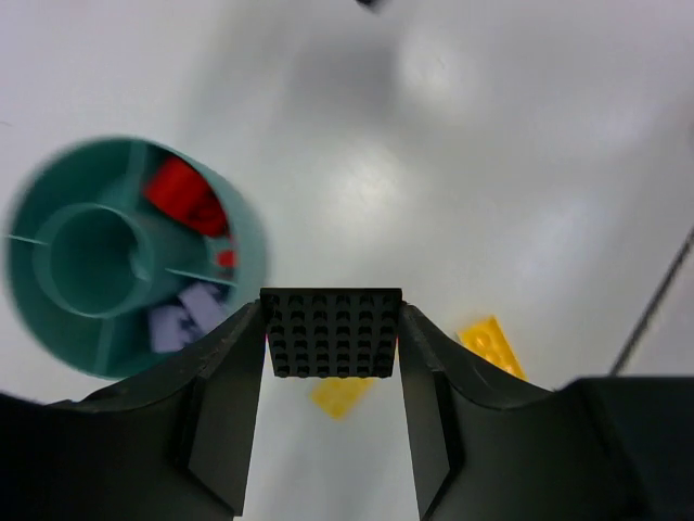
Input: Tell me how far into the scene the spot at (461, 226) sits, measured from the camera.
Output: 13.3 in
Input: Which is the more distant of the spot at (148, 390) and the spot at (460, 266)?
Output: the spot at (460, 266)
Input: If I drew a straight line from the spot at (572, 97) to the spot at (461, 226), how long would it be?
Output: 5.2 in
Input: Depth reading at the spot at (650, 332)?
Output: 13.0 in
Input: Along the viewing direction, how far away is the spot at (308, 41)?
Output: 13.3 in
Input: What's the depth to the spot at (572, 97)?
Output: 13.1 in
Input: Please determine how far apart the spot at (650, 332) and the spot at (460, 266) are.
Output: 6.2 in
